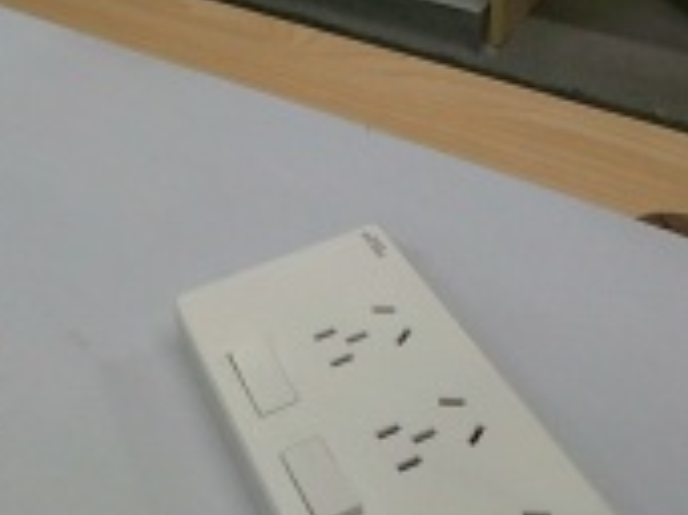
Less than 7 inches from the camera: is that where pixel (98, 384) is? nope
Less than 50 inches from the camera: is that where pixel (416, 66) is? yep
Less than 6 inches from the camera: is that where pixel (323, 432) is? nope
